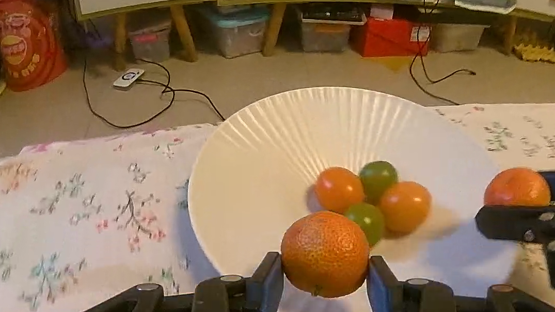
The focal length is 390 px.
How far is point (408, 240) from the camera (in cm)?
25.1
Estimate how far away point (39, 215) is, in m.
0.236
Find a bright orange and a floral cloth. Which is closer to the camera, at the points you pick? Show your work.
Bright orange: pixel (325, 251), depth ~ 14.0 cm
Floral cloth: pixel (81, 221), depth ~ 23.8 cm
Comparison: 14.0 < 23.8
Closer to the camera: bright orange
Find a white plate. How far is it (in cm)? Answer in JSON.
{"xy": [256, 169], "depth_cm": 26.4}
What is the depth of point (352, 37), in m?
1.166
